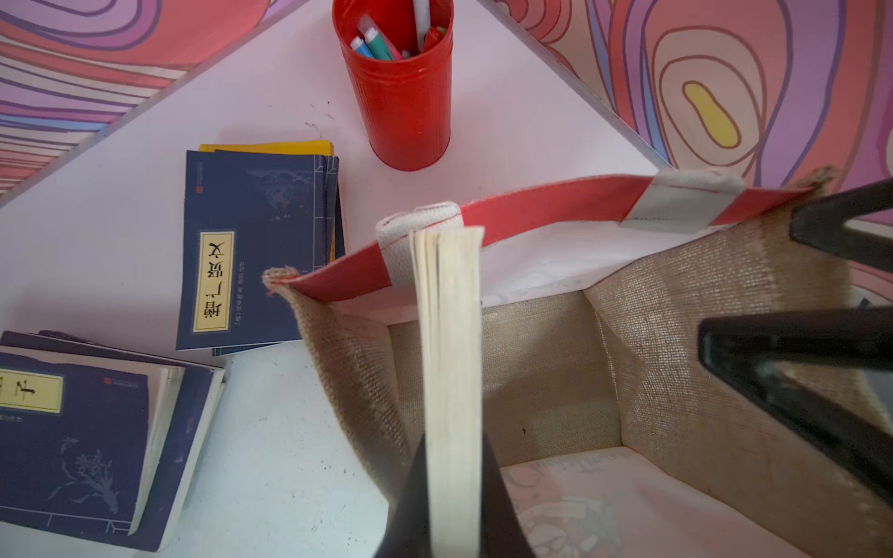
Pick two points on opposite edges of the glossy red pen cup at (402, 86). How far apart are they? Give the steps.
Real span ≈ 9.4 cm
Opposite edges: (352, 86), (451, 86)
Span in the image = 451 - 352 = 99 px
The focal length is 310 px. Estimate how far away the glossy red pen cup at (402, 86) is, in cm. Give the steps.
Distance = focal length × real span / span in the image = 310 × 9.4 / 99 = 29.4 cm
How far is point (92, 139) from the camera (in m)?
0.400
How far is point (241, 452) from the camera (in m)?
0.320
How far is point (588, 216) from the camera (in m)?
0.168
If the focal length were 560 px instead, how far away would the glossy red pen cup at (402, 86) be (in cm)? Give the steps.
Distance = focal length × real span / span in the image = 560 × 9.4 / 99 = 53.2 cm
